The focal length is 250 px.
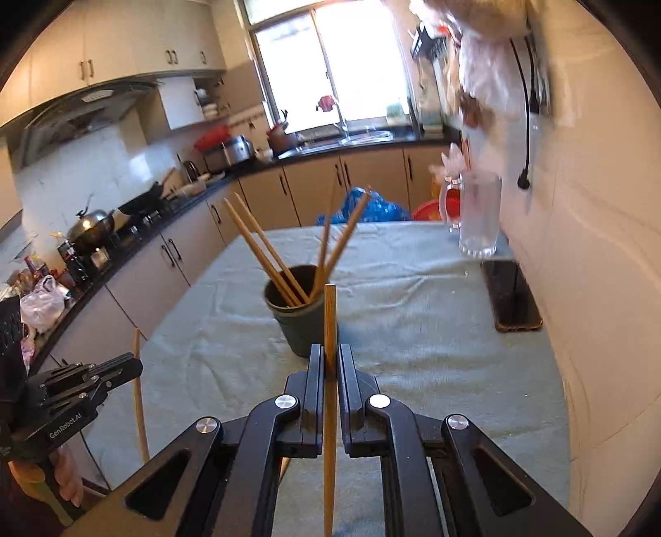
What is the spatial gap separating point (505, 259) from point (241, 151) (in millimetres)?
1707

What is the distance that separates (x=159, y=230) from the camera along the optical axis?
3.335 feet

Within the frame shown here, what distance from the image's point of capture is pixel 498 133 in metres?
0.567

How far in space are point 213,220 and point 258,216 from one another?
42.1 cm

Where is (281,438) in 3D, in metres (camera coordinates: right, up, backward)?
(-0.013, -0.045, -0.064)

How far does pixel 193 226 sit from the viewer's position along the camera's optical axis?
48.68 inches

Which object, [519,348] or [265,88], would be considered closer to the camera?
[519,348]

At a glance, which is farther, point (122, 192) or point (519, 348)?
point (122, 192)

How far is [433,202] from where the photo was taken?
0.875 m

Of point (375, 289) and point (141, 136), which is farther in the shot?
point (141, 136)

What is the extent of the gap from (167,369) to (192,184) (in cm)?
143.7

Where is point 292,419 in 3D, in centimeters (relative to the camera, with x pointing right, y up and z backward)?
(-1.1, -4.3, -7.2)

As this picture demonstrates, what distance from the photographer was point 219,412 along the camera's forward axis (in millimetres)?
288

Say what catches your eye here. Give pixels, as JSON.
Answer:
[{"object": "glass mug", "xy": [479, 215]}]

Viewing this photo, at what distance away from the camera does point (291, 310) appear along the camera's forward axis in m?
0.278

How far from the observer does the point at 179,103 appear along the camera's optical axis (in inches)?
46.88

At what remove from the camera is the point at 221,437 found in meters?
0.061

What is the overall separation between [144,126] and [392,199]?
180.9 centimetres
